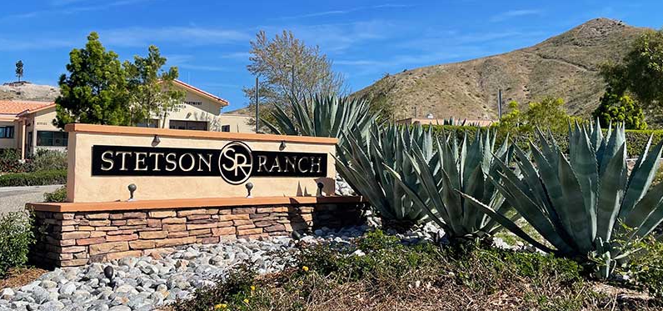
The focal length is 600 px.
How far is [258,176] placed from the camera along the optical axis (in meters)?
8.74

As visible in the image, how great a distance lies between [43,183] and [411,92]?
4938 centimetres

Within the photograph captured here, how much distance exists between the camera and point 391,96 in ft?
113

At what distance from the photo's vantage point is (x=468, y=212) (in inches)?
257

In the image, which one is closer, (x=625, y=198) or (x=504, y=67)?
(x=625, y=198)

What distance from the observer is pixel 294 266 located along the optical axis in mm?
6124

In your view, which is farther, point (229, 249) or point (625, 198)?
point (229, 249)

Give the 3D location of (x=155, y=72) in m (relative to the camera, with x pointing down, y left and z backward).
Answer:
(-4.11, 8.78, -29.85)

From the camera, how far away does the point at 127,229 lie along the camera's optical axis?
737 cm

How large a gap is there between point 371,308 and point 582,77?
6455 cm

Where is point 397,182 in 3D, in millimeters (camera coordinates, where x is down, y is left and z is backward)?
(342, -850, -7693)

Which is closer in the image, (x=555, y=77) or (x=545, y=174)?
(x=545, y=174)

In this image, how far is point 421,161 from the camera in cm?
651

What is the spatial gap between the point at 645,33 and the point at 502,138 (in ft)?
93.5

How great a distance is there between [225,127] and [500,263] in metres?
33.0

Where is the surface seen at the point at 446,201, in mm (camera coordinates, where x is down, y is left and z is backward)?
(494, -1234, -6459)

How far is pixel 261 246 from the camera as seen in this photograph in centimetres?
775

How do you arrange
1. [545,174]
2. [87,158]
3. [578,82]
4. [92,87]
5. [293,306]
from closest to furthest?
[293,306] → [545,174] → [87,158] → [92,87] → [578,82]

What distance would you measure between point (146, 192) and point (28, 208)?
1408 mm

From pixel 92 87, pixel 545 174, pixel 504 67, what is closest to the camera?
pixel 545 174

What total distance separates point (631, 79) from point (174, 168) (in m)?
33.7

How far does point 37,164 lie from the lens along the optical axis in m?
24.4

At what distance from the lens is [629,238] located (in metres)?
5.11
